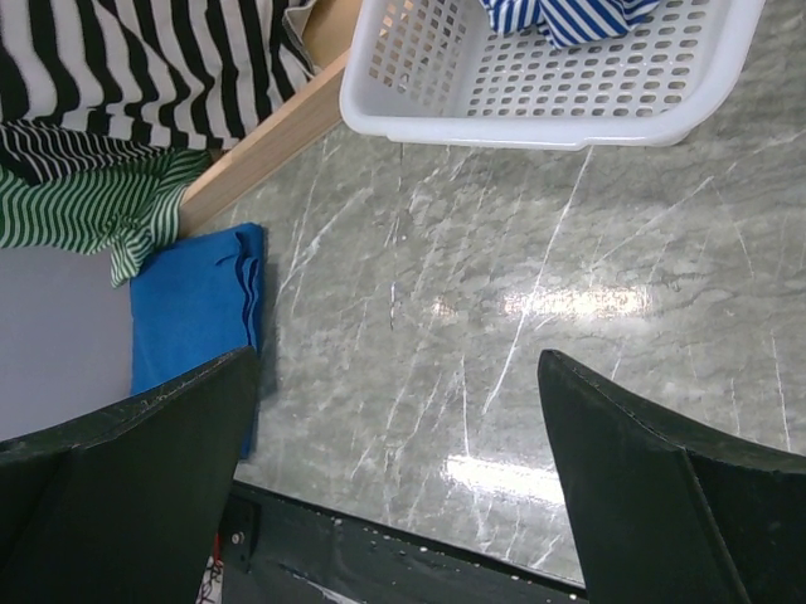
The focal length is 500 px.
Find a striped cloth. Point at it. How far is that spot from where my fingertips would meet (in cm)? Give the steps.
Where the fingertips would meet: pixel (395, 361), depth ≈ 14.9 cm
Striped cloth: pixel (567, 22), depth ≈ 33.5 cm
Forward = object depth − fingertip depth = 33.5 − 14.9 = 18.6 cm
Right of the fingertips ≈ 11.1 cm
Down from the fingertips ≈ -20.9 cm
Total distance = √(forward² + right² + down²) = √(18.6² + 11.1² + (-20.9)²) = 30.1 cm
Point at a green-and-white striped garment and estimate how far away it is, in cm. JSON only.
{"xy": [121, 208], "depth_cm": 64.6}
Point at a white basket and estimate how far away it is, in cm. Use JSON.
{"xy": [432, 76], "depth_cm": 41.1}
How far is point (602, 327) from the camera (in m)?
0.340
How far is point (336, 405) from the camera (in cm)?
48.0
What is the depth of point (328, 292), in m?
0.508
